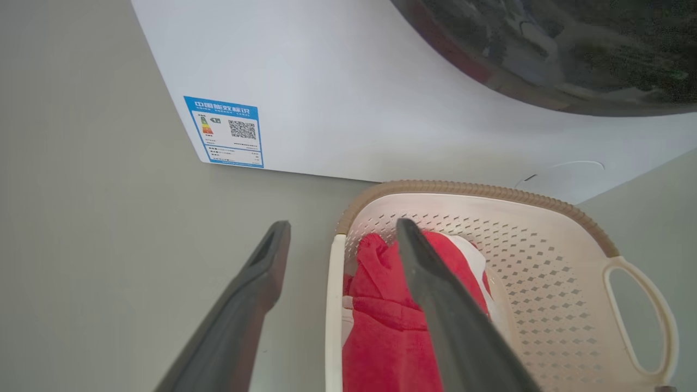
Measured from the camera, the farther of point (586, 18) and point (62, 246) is point (62, 246).
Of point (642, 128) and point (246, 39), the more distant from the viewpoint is point (642, 128).
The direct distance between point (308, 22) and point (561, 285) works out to 0.375 m.
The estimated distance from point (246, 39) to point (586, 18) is 0.226 m.
